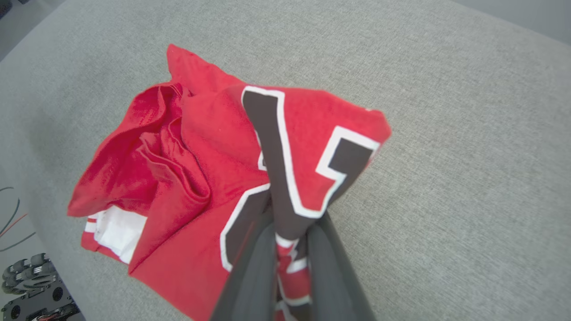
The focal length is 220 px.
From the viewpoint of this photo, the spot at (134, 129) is fifteen centimetres away.
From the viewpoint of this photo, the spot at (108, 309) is eighteen centimetres away.
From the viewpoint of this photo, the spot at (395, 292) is fourteen centimetres away.
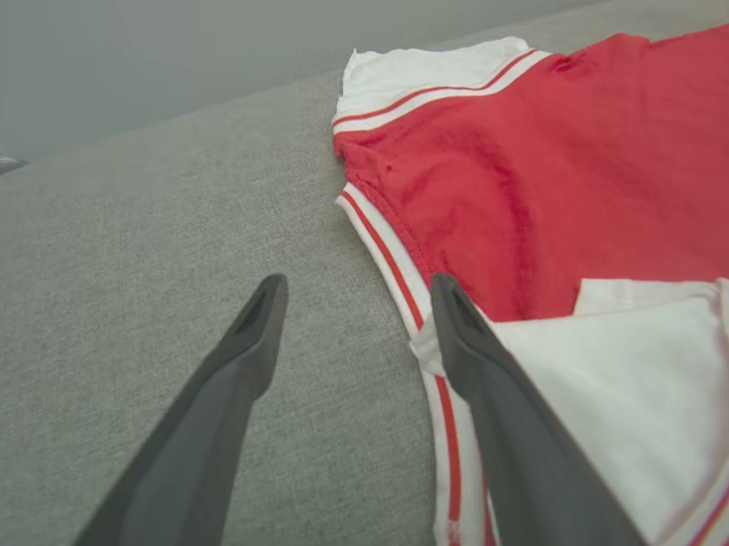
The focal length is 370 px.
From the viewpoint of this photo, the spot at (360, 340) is sixteen centimetres away.
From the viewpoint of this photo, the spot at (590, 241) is seventeen centimetres away.
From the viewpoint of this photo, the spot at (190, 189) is twenty-one centimetres away.
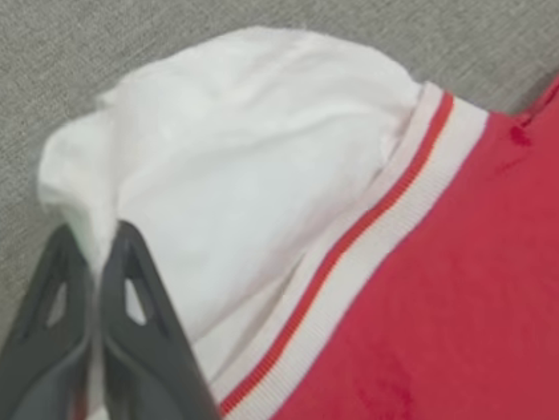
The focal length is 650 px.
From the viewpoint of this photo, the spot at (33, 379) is seven centimetres away.
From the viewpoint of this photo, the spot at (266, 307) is seventeen centimetres away.
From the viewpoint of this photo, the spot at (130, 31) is nineteen centimetres away.
